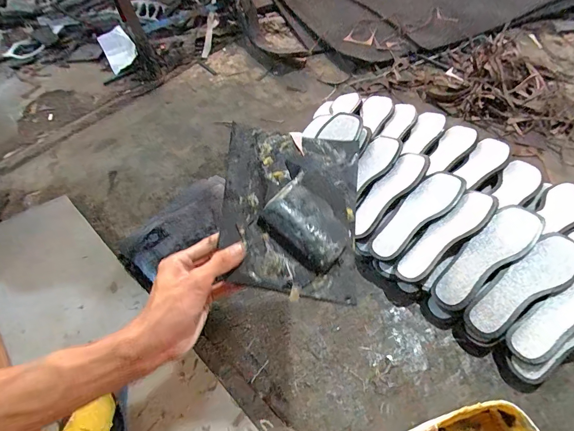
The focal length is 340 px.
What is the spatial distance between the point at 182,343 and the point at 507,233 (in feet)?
1.90

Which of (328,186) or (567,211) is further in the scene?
(567,211)

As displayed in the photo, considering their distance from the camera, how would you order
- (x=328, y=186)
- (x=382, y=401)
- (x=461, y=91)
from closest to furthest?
(x=328, y=186), (x=382, y=401), (x=461, y=91)

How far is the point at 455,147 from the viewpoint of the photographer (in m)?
0.78

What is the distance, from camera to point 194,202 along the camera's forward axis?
0.75 m

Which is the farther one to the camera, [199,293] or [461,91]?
[461,91]

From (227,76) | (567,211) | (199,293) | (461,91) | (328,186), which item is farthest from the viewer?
(227,76)

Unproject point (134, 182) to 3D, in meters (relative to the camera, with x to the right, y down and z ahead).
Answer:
(-0.415, -0.091, 0.916)

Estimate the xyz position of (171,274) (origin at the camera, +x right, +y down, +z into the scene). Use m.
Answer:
(-0.123, 0.063, 0.359)

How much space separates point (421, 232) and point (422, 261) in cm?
5.9

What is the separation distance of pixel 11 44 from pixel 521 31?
5.961ft

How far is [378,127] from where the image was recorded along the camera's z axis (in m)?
0.82

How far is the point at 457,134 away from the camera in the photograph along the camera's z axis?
81.3 cm

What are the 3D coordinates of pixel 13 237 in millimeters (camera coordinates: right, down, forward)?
(-580, 46, 716)

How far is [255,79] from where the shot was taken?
1.16 m

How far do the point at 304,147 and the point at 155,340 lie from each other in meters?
0.28

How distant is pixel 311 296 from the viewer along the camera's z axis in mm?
390

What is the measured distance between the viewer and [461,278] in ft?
1.97

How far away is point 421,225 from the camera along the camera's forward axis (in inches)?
26.11

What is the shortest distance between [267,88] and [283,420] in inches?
39.94

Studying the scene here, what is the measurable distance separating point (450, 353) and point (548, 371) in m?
0.14

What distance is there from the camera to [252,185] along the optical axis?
0.42m
